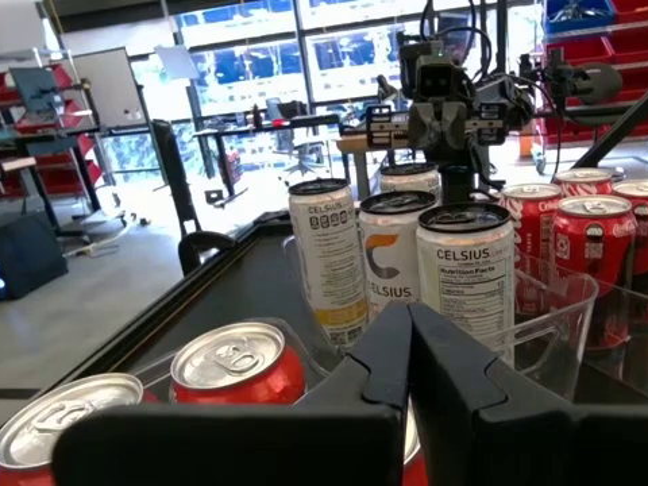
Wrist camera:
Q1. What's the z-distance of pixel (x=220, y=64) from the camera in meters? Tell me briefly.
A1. About 4.30 meters.

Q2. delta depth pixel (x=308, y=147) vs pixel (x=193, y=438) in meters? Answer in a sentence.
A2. I'd say 3.80 meters.

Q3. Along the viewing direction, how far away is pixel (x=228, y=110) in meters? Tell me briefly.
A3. Approximately 4.40 meters.

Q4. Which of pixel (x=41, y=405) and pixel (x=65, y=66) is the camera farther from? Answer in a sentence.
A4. It's pixel (x=65, y=66).

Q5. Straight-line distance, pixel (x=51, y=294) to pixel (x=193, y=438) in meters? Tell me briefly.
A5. Somewhere around 3.56 meters.

